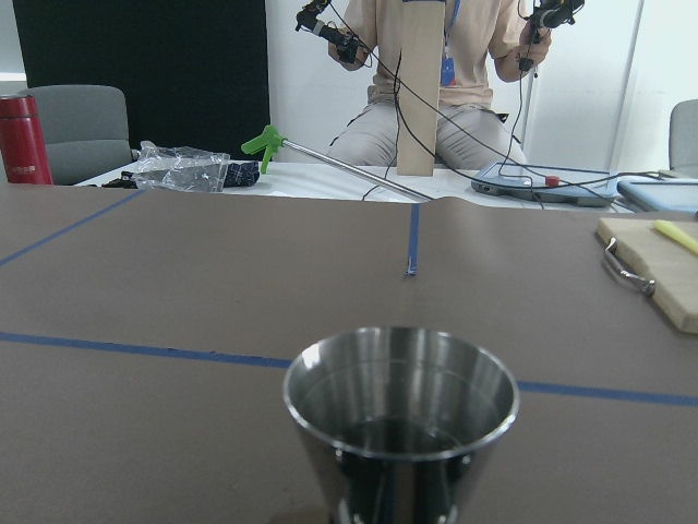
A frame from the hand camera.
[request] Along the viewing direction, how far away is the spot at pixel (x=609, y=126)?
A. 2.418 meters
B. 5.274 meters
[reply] A
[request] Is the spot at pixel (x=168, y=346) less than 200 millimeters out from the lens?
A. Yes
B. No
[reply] B
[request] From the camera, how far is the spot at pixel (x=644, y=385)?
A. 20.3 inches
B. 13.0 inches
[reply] B
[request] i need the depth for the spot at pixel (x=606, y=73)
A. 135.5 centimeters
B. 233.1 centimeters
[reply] B
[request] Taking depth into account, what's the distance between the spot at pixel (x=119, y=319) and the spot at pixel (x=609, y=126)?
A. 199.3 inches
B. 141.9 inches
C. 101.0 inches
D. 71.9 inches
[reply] C
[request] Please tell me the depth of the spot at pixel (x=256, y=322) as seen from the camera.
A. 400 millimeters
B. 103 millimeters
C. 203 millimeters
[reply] A
